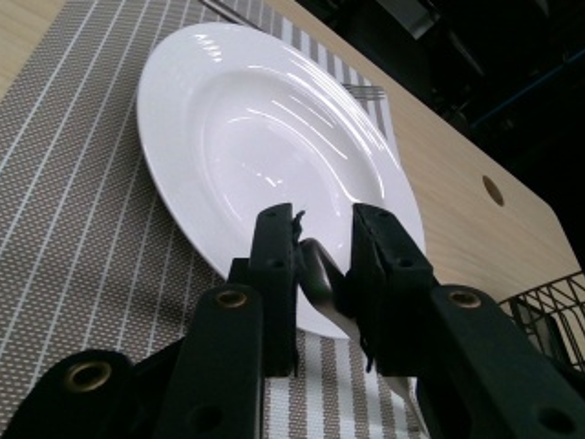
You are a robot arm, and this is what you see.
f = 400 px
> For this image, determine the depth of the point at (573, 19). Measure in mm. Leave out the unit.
2104
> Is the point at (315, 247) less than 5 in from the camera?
yes
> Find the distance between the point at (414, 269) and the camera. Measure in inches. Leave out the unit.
3.0
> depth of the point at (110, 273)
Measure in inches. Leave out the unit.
6.7
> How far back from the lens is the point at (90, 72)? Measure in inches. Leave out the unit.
8.3
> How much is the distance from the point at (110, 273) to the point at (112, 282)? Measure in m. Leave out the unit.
0.004
